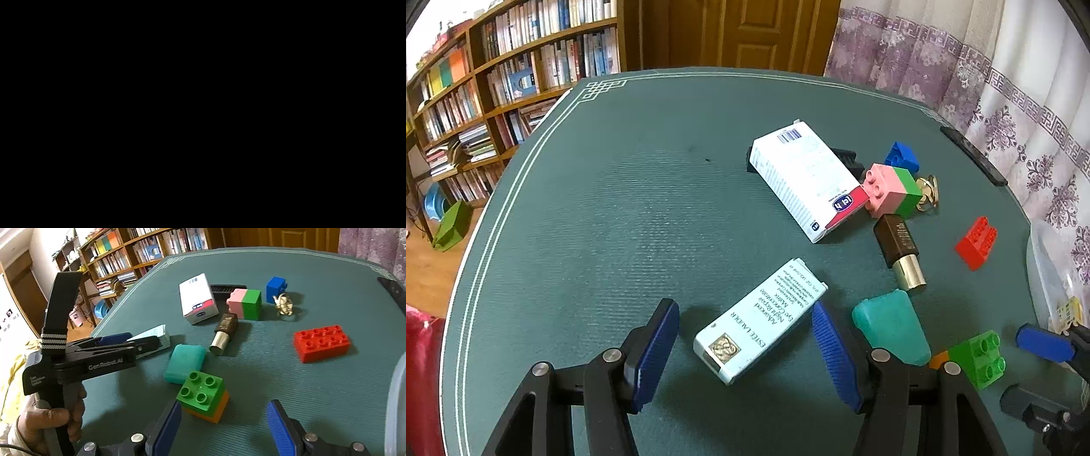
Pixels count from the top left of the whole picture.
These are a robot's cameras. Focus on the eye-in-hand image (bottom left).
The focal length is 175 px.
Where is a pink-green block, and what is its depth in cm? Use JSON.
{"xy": [245, 302], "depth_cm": 21.8}
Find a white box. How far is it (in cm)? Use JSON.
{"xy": [198, 298], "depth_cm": 24.2}
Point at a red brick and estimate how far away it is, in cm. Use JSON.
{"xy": [322, 342], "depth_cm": 17.2}
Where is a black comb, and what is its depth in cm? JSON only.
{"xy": [227, 288], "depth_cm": 27.2}
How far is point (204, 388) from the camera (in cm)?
14.3
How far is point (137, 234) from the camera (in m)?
1.050
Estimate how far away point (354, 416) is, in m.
0.130
